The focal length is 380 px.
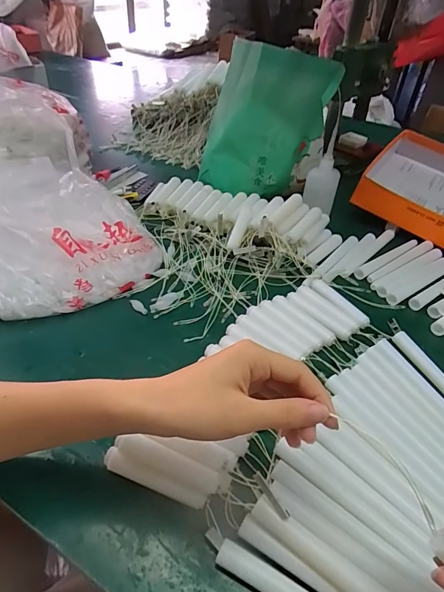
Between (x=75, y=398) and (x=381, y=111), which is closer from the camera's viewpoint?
(x=75, y=398)

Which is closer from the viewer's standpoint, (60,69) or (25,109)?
(25,109)

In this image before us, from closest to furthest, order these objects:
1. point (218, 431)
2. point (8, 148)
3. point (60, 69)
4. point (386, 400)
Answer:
point (218, 431) → point (386, 400) → point (8, 148) → point (60, 69)

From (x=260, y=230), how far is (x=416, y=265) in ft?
0.77

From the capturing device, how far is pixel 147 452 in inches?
12.23

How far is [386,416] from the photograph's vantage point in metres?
0.38

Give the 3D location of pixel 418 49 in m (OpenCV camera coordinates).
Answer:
(0.873, -1.094, 1.693)

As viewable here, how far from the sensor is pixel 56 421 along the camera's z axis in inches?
10.08

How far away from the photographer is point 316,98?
0.55 meters

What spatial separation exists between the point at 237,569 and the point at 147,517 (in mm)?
79

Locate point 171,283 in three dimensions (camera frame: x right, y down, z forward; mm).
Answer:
(-68, -17, 508)

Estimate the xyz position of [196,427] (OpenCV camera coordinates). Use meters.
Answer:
(-0.016, 0.082, 0.238)

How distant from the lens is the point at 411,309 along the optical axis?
496mm

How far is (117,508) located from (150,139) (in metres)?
0.80

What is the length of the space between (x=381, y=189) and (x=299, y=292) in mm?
253

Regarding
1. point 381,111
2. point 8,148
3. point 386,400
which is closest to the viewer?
point 386,400

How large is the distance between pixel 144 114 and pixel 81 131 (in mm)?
253

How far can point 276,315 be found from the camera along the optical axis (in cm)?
45.8

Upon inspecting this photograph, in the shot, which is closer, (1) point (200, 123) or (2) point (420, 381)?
(2) point (420, 381)

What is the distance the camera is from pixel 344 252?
0.57m

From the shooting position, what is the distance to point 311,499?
308 millimetres

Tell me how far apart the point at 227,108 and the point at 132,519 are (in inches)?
23.49

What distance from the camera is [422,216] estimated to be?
57.2 cm
